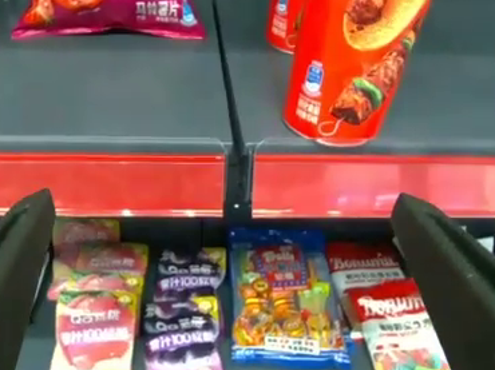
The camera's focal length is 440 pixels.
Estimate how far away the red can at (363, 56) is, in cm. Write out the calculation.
Physical size ~ 6.1 cm
Opposite edges: (297, 38), (403, 67)
Size in pixels = sqrt((403 - 297)**2 + (67 - 38)**2) = 110 px
Distance from the camera = focal length * physical size / size in pixels = 440 * 6.1 / 110 = 24.4 cm
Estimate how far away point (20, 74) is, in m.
0.331
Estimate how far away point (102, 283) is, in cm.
62.8
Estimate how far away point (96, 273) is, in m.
0.643
